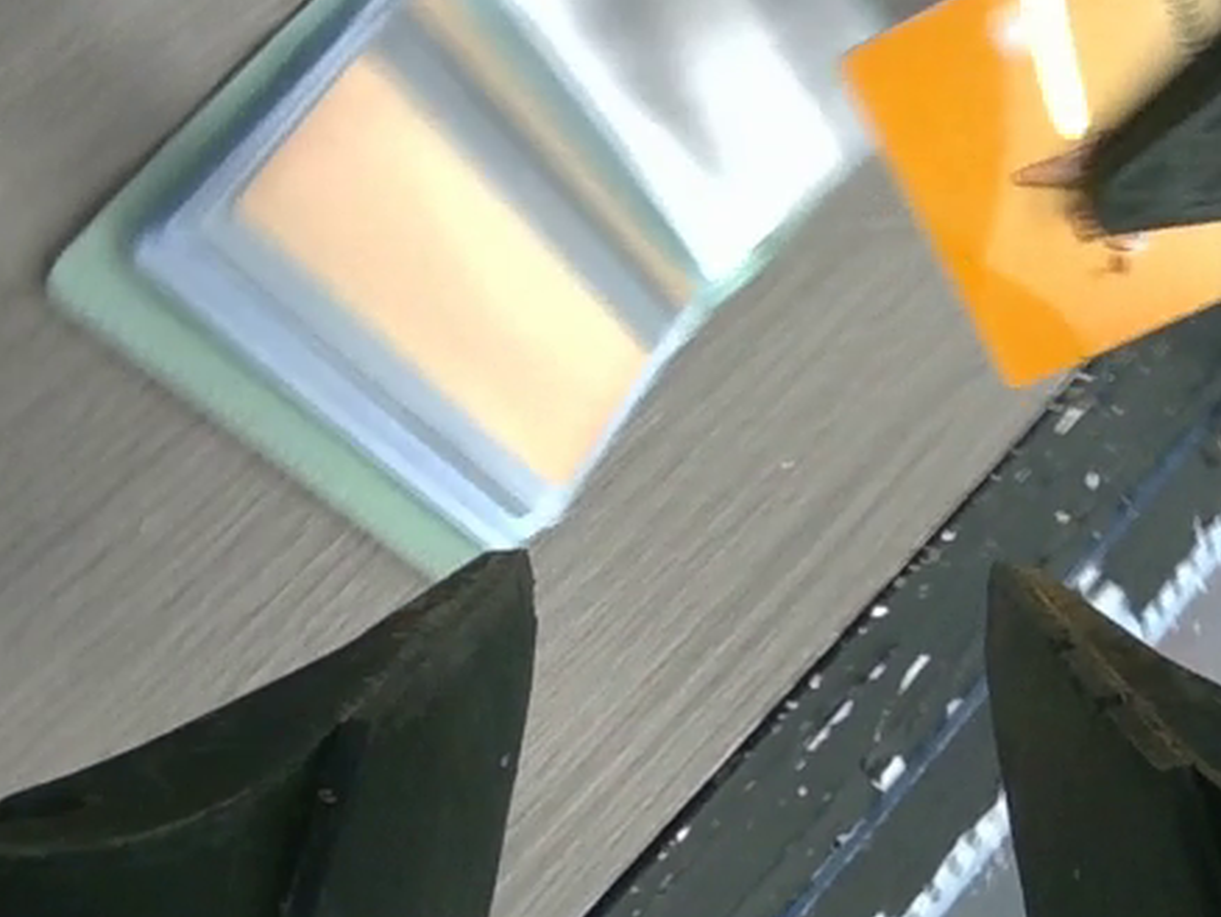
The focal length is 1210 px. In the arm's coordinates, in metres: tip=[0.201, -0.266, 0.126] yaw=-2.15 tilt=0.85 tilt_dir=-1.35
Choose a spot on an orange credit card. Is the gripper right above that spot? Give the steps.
Orange credit card: pixel (1016, 68)
Spot straight below the gripper: (429, 402)
Offset right in the image ~ 0.059 m
Offset up in the image ~ 0.060 m
Image right, in the arm's axes = (cos(yaw), sin(yaw)) = (cos(-2.15), sin(-2.15)) = (-0.547, -0.837)
Image up, in the arm's axes = (-sin(yaw), cos(yaw)) = (0.837, -0.547)
Move = offset right * image right + offset up * image up = 0.059 * (-0.547, -0.837) + 0.060 * (0.837, -0.547) = (0.018, -0.082) m
Target = tip + move = (0.201, -0.266) + (0.018, -0.082) = (0.219, -0.348) m
Length of the move = sqrt(0.018**2 + (-0.082)**2) = 0.084 m
Lined up (within 0.02 m)? 0.084 >= 0.02, so no
